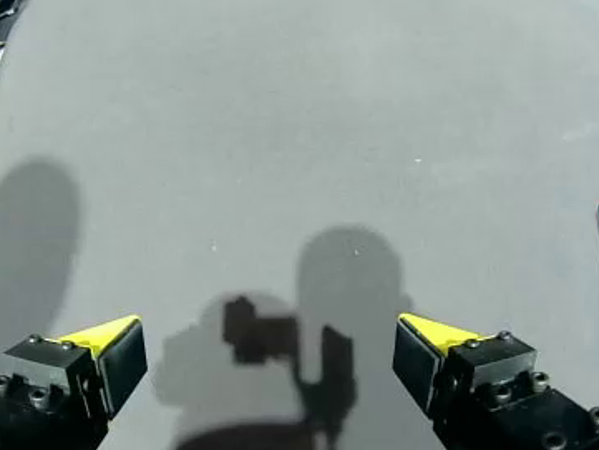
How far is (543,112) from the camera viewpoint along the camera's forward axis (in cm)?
27.7

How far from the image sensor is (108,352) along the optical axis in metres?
0.083

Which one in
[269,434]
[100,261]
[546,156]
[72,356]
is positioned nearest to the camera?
[72,356]

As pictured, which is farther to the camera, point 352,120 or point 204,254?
point 352,120

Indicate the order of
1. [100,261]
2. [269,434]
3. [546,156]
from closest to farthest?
[269,434] → [100,261] → [546,156]

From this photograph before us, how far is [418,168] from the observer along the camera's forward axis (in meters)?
0.260

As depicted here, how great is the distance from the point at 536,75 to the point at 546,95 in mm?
25

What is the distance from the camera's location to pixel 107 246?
9.45 inches

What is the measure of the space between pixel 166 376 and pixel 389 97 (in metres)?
0.276

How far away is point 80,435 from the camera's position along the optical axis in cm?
6.2

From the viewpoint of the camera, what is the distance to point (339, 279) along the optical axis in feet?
0.789

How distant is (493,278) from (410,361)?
0.614ft

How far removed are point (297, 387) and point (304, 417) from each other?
23 mm

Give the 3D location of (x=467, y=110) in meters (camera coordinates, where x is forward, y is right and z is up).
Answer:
(0.273, 0.149, 0.097)

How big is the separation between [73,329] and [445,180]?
313 millimetres

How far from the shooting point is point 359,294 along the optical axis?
0.238 meters

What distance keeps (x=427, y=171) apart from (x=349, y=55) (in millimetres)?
122

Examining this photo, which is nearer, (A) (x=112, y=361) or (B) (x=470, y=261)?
(A) (x=112, y=361)

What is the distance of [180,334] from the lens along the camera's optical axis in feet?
0.749

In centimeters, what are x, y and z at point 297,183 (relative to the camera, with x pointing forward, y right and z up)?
(25.5, -0.1, 3.0)

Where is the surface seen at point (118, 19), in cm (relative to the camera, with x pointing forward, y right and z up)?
(29.1, -18.9, 21.7)

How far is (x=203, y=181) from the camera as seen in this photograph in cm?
25.3

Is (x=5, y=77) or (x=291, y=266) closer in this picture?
(x=291, y=266)
